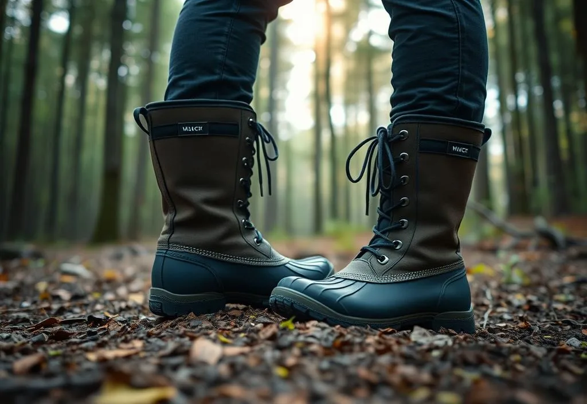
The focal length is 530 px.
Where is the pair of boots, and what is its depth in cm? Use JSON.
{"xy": [310, 284], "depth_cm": 71.2}
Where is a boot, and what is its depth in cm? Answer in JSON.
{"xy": [402, 237], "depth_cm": 74.5}
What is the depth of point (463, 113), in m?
0.731
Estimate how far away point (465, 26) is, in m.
0.715
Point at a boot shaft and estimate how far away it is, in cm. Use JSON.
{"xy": [206, 178], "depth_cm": 78.9}
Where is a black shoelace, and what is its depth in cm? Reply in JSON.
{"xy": [382, 187], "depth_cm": 74.7}
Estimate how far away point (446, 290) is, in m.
0.741
